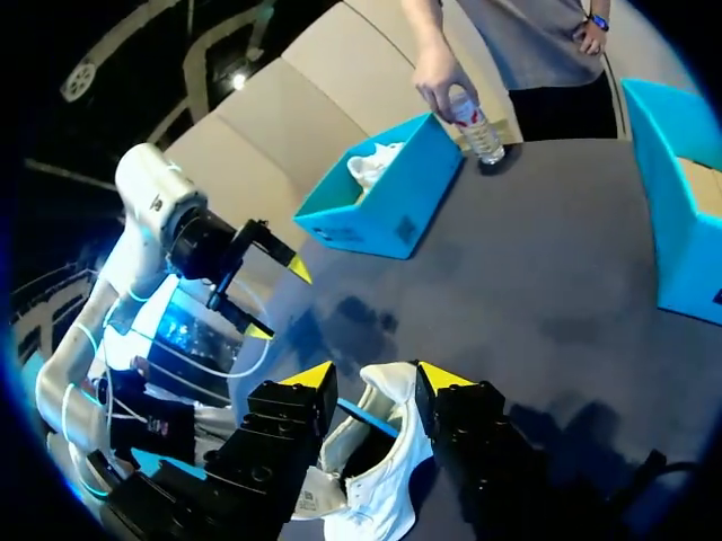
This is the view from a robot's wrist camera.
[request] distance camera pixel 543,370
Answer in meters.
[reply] Estimated at 0.192 meters.
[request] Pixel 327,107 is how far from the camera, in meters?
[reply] I'd say 1.748 meters.
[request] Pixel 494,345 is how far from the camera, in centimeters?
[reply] I'd estimate 24.8 centimeters.
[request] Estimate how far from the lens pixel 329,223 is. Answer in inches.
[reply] It's roughly 19.1 inches from the lens.
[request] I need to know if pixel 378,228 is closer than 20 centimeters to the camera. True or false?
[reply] False
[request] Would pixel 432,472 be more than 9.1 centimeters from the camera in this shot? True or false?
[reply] True
